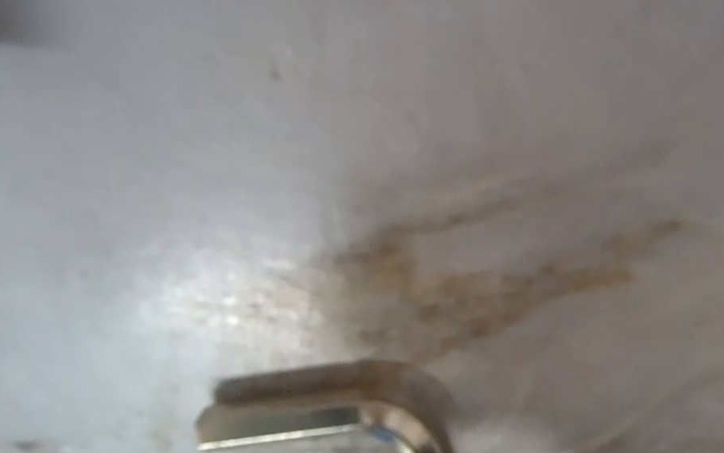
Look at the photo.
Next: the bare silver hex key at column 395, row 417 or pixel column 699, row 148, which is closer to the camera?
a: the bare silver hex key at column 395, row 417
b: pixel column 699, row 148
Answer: b
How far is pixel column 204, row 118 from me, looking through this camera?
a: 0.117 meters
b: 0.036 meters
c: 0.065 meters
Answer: c
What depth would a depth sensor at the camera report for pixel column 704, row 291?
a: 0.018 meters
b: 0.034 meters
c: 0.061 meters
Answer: c
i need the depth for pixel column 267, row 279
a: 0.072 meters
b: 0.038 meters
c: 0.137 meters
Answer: a
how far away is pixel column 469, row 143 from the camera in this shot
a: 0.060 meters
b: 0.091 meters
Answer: a
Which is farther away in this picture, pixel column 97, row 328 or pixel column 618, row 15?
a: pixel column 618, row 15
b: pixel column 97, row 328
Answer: b
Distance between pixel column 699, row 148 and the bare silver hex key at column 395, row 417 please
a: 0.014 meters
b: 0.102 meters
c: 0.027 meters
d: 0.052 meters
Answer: d
